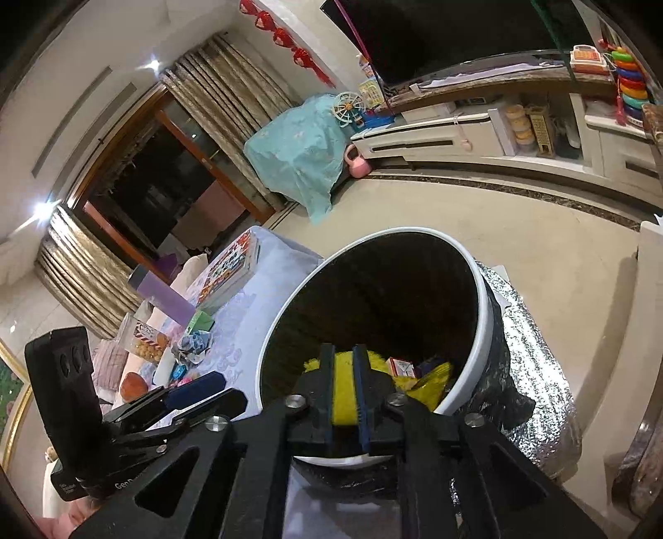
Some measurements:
[request] Pixel 269,375 vs pixel 333,190: is the first one farther from the camera?
[reply] no
[request] Pixel 225,375 vs pixel 390,181: is the first one farther from the camera?
[reply] no
[request] Pixel 386,307 vs pixel 374,171: is the first one farther from the camera?
[reply] no
[request] Guess how far pixel 512,457 is from the lens.
[reply] 4.6 centimetres
[request] Estimate the distance that separates pixel 386,307 and pixel 390,181.
[reply] 144.3 centimetres
[request] How far is pixel 333,190 located from pixel 269,375?
[reply] 187.7 centimetres
